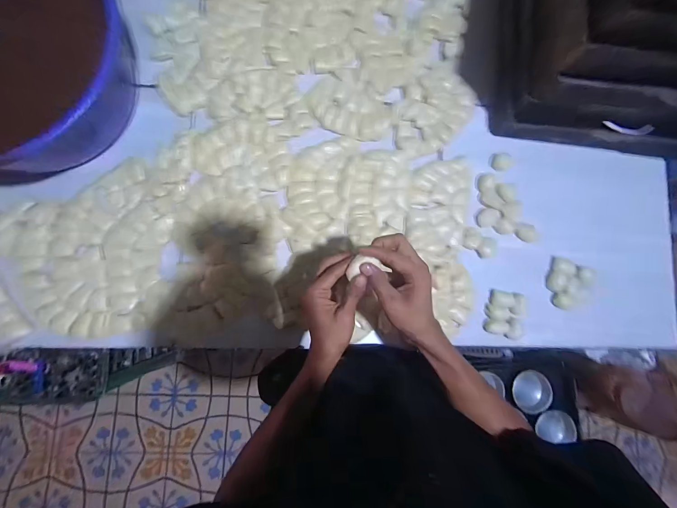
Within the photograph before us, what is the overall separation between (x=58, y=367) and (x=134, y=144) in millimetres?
522

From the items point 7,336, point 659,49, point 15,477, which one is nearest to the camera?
point 659,49

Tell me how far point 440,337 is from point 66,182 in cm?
68.5

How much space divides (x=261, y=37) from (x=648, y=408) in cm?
158.7

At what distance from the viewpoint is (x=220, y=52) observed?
57.0cm

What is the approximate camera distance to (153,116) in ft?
1.911

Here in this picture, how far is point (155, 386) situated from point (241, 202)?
127.2 centimetres

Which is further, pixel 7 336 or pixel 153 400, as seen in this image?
pixel 153 400

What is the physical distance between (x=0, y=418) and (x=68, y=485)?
421 mm

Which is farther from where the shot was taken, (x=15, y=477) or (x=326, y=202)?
(x=15, y=477)

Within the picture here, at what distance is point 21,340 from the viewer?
507mm

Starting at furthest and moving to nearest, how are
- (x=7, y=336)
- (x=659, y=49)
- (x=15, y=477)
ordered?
(x=15, y=477)
(x=7, y=336)
(x=659, y=49)

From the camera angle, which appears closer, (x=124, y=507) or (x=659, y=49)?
(x=659, y=49)

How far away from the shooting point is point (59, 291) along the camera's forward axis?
504 mm

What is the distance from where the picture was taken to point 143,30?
56.2 centimetres

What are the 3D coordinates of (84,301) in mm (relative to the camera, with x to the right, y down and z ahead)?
(-441, 83, 507)

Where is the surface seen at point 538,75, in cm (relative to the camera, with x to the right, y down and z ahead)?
(33.4, -29.8, 48.7)

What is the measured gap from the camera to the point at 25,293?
1.653ft

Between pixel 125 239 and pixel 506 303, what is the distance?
724mm

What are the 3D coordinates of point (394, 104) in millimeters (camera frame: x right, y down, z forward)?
(112, -300, 584)

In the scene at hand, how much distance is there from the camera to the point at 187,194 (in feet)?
1.797

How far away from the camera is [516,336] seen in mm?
558

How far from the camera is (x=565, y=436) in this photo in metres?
1.166
